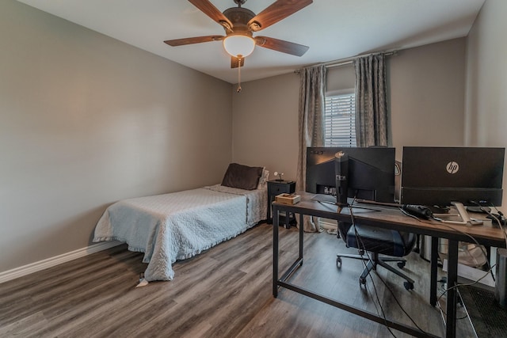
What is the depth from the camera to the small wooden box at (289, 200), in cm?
182.1
